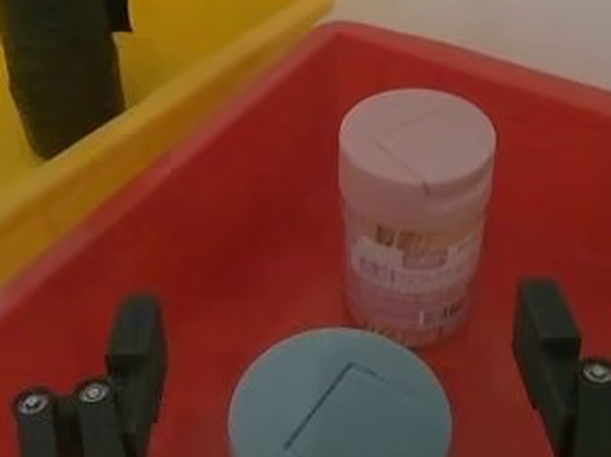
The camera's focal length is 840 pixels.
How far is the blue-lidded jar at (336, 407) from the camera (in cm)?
18.3
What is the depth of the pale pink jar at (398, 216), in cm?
26.1
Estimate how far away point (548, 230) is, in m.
0.33
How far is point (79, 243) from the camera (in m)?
0.25
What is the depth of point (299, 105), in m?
0.33
